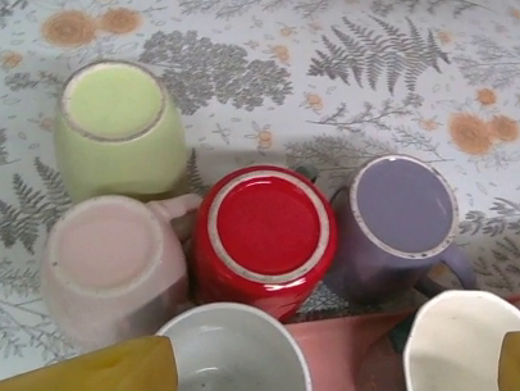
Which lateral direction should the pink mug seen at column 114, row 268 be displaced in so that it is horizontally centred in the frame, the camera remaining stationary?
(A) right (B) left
A

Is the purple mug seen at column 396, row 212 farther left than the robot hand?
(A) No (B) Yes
A

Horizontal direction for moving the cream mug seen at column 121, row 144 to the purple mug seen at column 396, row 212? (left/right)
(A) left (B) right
B

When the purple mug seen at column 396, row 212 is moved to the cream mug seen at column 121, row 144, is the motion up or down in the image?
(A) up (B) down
A

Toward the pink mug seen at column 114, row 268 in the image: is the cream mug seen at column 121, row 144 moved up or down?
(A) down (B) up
A

